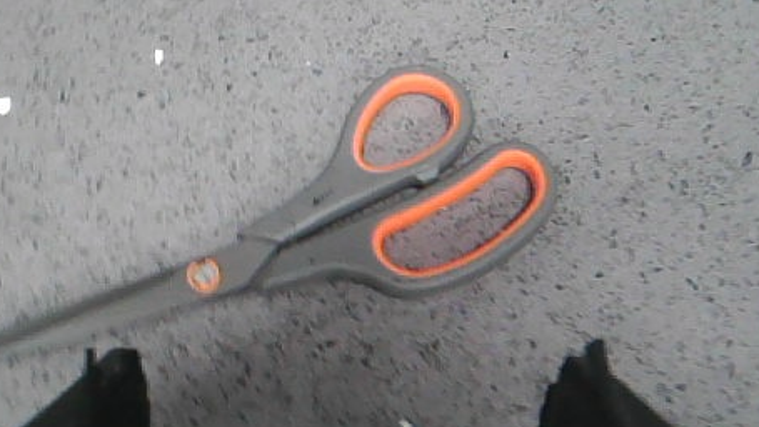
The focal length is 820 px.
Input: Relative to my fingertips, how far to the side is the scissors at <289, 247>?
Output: left 0.7in
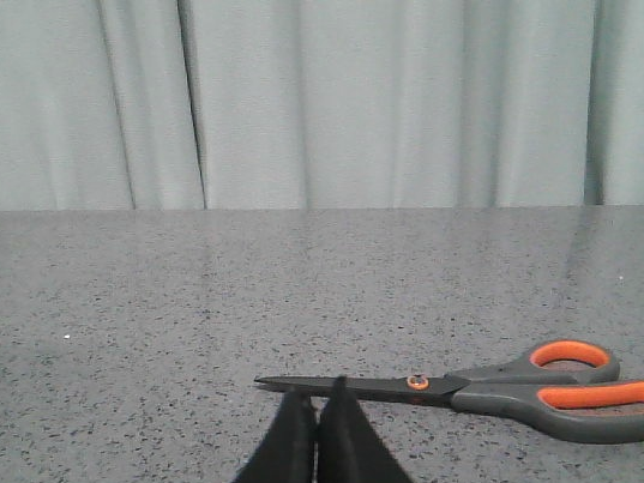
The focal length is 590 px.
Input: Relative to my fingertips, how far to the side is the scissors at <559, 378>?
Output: right 4.8in
